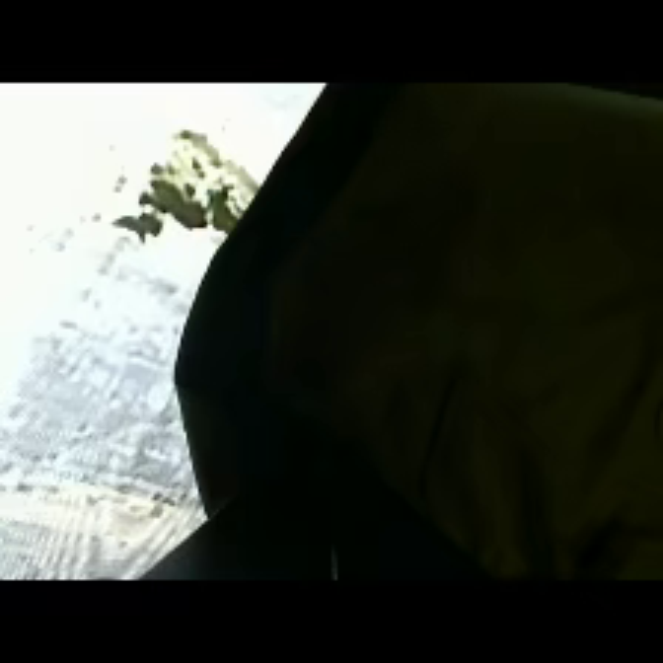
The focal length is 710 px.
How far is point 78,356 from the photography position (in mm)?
152

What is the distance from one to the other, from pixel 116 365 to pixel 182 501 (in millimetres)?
43

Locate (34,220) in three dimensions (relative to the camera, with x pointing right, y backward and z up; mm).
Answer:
(-53, -137, 24)

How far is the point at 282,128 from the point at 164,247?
0.039 metres

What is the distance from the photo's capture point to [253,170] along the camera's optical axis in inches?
6.41

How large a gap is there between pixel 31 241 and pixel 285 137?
62mm

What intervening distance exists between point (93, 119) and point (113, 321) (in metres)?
0.042

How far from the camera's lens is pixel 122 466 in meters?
0.167

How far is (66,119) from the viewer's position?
0.443 feet

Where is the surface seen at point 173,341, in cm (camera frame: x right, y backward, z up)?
(-3.1, -16.4, 0.0)

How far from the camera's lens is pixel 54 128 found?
0.440ft

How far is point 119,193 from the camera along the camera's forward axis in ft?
0.479

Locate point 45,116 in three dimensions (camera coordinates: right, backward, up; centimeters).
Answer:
(-4.9, -13.2, 4.2)

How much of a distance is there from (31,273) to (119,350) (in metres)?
0.027

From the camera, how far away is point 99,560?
171 millimetres

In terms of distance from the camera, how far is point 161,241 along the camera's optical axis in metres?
0.155

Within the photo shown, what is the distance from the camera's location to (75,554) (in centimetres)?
16.7
